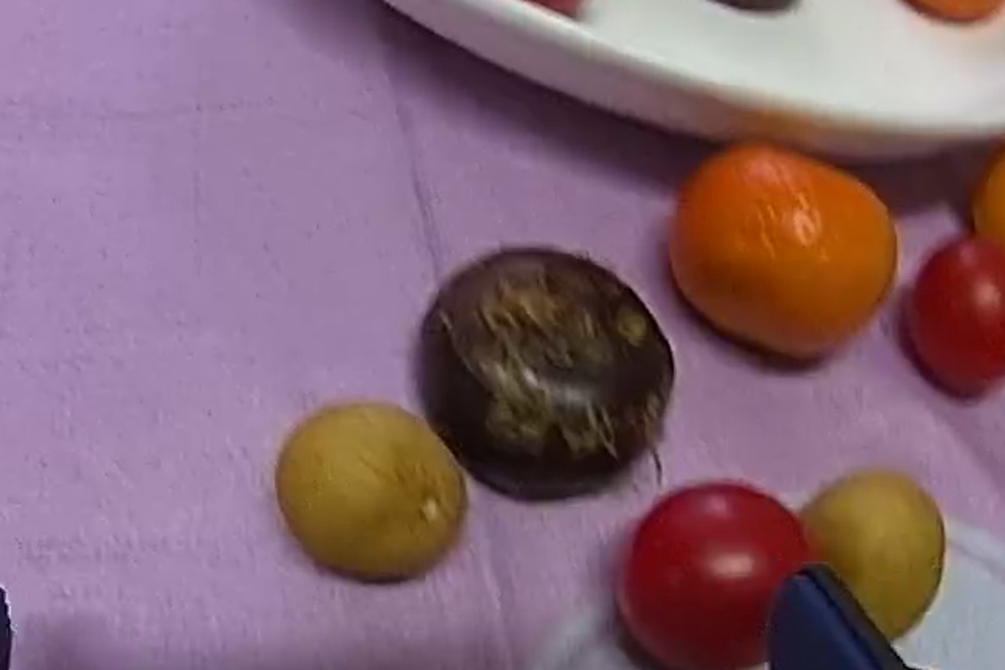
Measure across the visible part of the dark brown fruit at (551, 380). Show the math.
Actual span ≈ 4.1 cm
Endpoints: (463, 268), (622, 471)
Span in the image = √((622 − 463)² + (471 − 268)²) = 258 px
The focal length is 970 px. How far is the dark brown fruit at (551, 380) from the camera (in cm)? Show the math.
Distance = focal length × actual span / span in the image = 970 × 4.1 / 258 = 15.4 cm
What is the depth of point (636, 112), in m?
0.18
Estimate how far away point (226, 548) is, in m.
0.14
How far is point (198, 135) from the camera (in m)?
0.19
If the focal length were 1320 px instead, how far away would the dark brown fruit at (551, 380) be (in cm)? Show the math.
Distance = focal length × actual span / span in the image = 1320 × 4.1 / 258 = 21.0 cm
